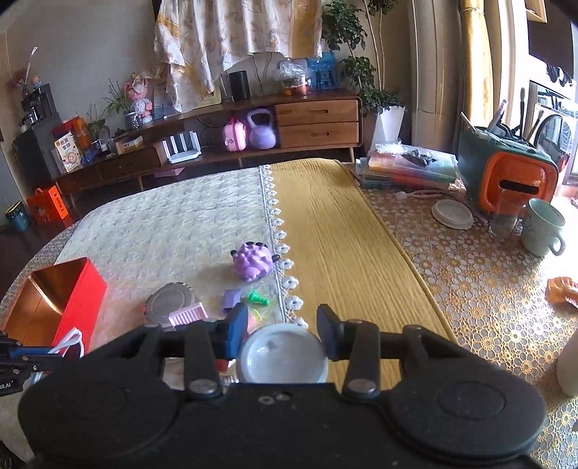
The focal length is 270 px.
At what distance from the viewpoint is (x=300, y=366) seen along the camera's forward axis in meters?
0.099

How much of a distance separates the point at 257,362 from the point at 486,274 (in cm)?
37.5

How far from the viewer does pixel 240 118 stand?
1624mm

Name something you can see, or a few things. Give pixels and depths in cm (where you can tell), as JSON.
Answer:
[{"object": "white bowl", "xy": [283, 355], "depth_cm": 10.3}, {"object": "mug", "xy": [542, 227]}, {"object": "glass", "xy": [505, 217]}, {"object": "orange-green case", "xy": [513, 177]}, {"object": "small plate", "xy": [451, 214], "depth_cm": 42.0}]

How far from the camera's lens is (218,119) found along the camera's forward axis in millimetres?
1822

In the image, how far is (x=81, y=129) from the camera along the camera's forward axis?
1688 mm

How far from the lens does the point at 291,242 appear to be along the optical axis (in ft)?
1.370

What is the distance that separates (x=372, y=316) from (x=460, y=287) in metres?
0.139

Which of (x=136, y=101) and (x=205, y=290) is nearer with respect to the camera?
(x=205, y=290)

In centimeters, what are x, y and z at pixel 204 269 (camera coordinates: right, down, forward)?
(-12.0, 3.5, 39.4)

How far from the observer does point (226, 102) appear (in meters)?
1.665

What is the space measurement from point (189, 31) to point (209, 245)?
1.735m

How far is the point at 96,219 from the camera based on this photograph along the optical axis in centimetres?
55.9

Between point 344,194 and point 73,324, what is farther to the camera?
point 344,194

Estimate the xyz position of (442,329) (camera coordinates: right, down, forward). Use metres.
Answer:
(0.185, 0.097, 0.263)

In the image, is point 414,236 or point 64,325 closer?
point 64,325

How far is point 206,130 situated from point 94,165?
94.1 centimetres

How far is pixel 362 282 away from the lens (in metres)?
0.339
